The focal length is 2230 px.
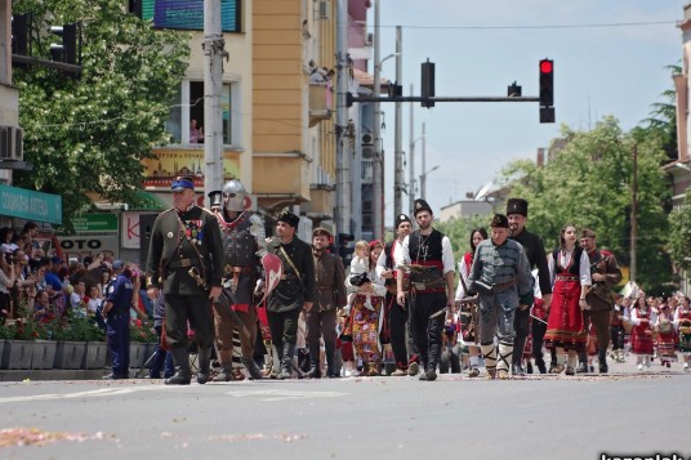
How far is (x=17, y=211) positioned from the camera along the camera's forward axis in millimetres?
40508

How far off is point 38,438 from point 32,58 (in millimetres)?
27364

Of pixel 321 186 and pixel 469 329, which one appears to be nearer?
pixel 469 329

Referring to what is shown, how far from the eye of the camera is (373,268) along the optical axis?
90.7 feet

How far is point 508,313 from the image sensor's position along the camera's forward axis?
74.3 ft

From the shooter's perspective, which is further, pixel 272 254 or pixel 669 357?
pixel 669 357

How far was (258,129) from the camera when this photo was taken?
5617 cm

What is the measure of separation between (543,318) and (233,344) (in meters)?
6.04

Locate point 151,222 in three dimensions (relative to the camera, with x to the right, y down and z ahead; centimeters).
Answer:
(-267, -11, 3066)

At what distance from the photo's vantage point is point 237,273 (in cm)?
2293

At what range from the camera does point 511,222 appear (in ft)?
83.5

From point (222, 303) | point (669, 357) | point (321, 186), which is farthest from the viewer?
point (321, 186)

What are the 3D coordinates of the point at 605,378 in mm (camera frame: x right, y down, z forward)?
(2809, 1603, 24044)

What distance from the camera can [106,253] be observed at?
121ft

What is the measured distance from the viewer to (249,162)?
182 ft

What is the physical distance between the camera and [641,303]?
4493cm

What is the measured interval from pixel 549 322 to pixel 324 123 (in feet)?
152

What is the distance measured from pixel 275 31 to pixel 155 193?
5986 mm

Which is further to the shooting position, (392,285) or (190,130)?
(190,130)

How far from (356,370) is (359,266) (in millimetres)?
1279

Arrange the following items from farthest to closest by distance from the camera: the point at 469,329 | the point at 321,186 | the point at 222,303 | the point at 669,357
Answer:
the point at 321,186 → the point at 669,357 → the point at 469,329 → the point at 222,303

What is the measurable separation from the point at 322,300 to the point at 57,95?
20306mm

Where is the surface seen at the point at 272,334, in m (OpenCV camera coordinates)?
(-0.82, 1.17, 24.94)
